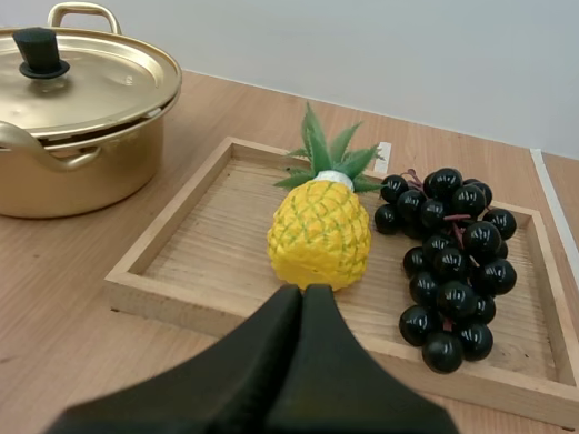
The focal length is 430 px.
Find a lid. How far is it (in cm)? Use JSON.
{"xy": [66, 81], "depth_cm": 27.9}
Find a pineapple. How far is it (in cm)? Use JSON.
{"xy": [320, 234], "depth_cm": 22.6}
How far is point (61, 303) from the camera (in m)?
0.235
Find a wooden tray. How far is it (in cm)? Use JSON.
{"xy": [197, 271], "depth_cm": 25.8}
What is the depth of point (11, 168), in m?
0.240
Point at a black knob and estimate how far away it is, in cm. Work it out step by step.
Location: (36, 42)
Edge pixels: (35, 28), (47, 78)
Size in the image = sqrt((47 - 35)**2 + (78 - 28)**2) = 51 px
Real size ~ 3.0 cm
Distance from the camera = focal length * real size / size in the image = 430 * 3.0 / 51 = 25.3 cm
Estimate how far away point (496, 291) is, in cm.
23.3
